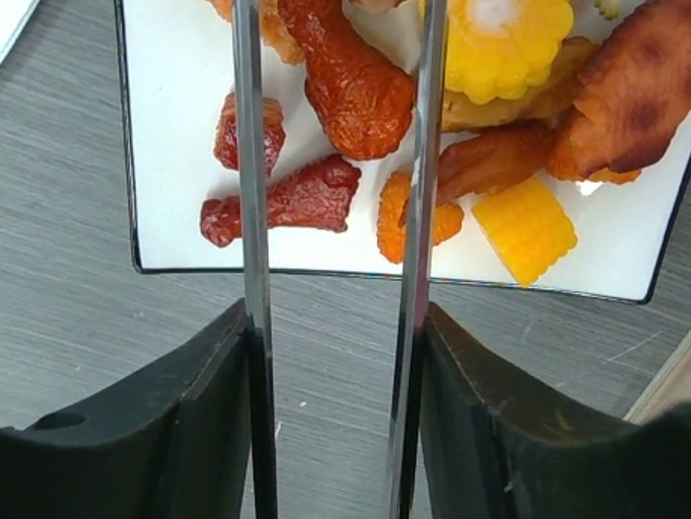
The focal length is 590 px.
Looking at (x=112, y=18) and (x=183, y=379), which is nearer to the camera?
(x=183, y=379)

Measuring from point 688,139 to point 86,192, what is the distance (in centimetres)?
24.0

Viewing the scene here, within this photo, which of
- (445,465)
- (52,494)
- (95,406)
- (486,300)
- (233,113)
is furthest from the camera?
(486,300)

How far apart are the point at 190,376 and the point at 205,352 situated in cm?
1.2

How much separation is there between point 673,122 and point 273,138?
0.429 ft

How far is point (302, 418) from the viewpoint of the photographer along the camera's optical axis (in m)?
0.31

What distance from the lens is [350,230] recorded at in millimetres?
239

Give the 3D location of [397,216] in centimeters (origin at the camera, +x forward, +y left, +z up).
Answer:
(22.2, -2.0, 1.6)

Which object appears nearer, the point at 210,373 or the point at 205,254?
the point at 210,373

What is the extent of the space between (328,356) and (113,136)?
0.14 meters

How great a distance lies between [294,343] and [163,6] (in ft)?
0.53

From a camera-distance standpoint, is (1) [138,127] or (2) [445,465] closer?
(2) [445,465]

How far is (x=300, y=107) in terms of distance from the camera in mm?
216

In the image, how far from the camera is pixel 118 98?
22.8cm

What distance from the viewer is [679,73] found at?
0.607ft

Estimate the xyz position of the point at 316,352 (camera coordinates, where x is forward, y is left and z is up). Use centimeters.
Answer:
(29.2, 1.4, -4.5)

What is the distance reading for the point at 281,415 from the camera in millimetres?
313

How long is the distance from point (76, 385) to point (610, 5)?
11.36 inches

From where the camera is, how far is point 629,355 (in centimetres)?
29.4

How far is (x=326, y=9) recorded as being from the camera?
0.565 feet

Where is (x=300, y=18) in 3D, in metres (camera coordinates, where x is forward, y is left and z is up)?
(0.173, 0.013, 0.072)

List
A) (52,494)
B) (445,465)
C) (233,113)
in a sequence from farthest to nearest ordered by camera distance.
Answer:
(233,113) → (445,465) → (52,494)

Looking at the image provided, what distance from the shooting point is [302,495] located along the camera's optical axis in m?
0.34
